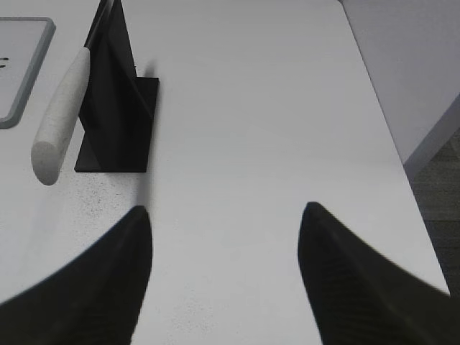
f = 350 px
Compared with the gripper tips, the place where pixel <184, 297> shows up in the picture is lower.
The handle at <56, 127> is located 178 millimetres from the end effector's fingertips.
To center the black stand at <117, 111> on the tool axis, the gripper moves 115 millimetres to the left and 39 millimetres down.
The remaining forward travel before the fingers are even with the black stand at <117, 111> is 274 millimetres.
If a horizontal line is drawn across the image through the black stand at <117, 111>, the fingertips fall below it.
